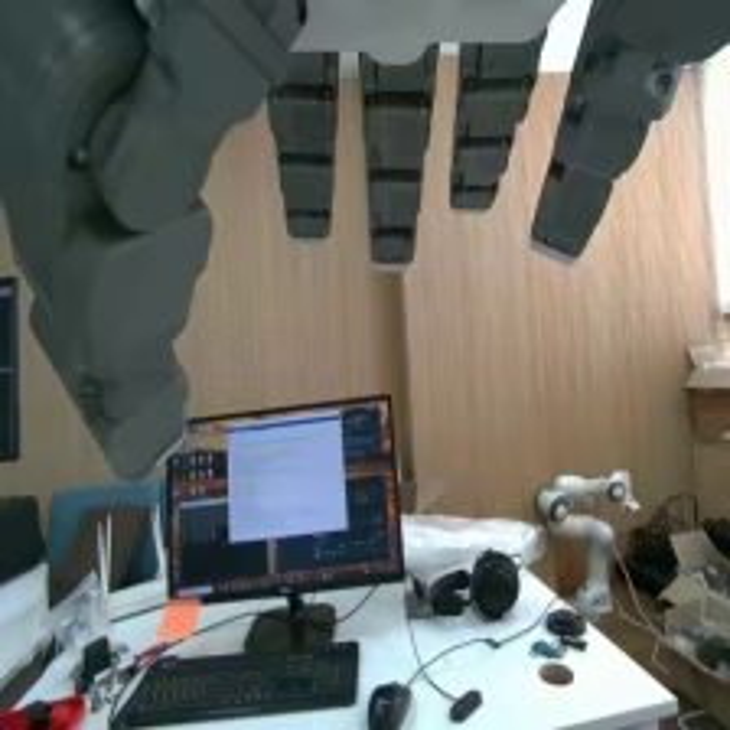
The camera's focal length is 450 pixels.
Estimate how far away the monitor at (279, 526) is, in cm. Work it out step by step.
Real size ~ 52.4 cm
Opposite edges: (170, 534), (397, 519)
Size in pixels = sqrt((397 - 170)**2 + (534 - 519)**2) = 227 px
Distance = focal length * real size / size in pixels = 450 * 52.4 / 227 = 103.9 cm
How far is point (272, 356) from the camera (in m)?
2.59
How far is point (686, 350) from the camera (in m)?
2.84
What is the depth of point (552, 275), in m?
2.67
